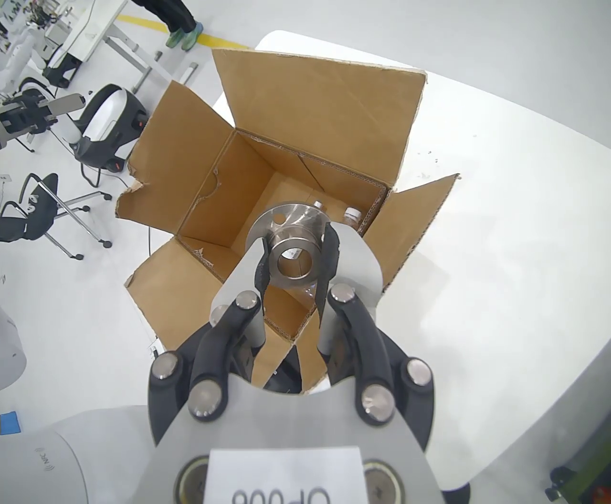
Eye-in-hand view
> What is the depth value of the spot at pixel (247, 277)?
~9.9 cm
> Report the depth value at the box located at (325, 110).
~26.2 cm
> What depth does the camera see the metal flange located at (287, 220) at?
~13.3 cm
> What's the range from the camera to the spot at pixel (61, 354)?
~185.3 cm
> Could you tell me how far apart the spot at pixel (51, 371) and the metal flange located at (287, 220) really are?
~301.3 cm
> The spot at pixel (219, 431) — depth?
~5.4 cm
